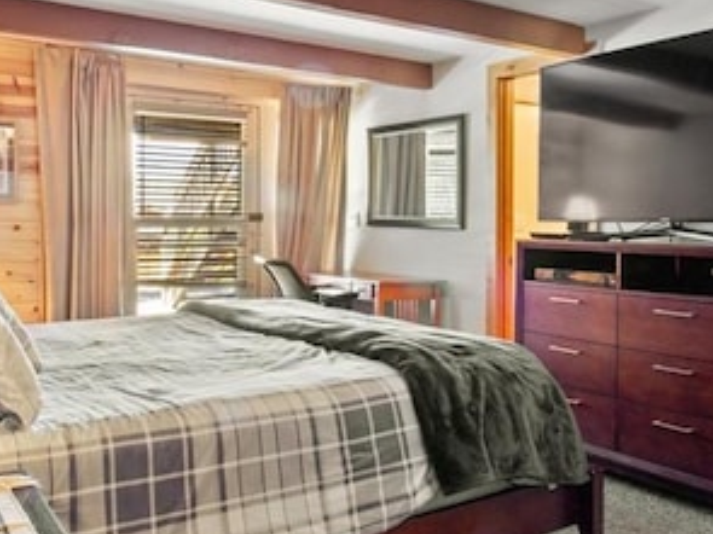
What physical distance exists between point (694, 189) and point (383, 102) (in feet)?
9.62

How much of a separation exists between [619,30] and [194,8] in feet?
7.92

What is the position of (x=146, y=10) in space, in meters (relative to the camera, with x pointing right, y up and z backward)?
(-1.18, 1.43, -4.05)

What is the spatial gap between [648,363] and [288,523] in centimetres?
210

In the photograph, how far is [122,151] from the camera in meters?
4.94

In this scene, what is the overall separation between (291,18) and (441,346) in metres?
2.40

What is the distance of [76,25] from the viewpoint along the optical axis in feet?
13.1

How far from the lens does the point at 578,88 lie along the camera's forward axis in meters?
4.10

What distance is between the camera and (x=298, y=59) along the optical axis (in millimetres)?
4893

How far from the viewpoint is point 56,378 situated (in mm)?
2364

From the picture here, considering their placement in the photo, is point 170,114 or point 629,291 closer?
point 629,291

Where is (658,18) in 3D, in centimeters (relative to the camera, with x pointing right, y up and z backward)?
(162, 136, -414)

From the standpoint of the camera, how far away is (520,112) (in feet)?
18.5

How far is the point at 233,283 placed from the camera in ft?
19.1

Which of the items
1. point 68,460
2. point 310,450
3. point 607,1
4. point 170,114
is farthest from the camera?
point 170,114

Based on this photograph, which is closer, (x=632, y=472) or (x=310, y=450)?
(x=310, y=450)

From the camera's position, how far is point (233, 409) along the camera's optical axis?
2.05 m

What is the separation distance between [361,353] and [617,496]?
160 cm

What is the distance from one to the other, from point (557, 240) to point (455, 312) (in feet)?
5.17

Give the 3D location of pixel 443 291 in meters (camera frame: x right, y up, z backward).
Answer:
(0.61, -0.16, -5.48)

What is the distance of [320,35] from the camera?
467 cm

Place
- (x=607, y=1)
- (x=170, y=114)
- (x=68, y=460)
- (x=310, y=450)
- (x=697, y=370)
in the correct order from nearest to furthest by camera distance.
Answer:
(x=68, y=460) < (x=310, y=450) < (x=697, y=370) < (x=607, y=1) < (x=170, y=114)

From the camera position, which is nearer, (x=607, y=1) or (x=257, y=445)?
(x=257, y=445)
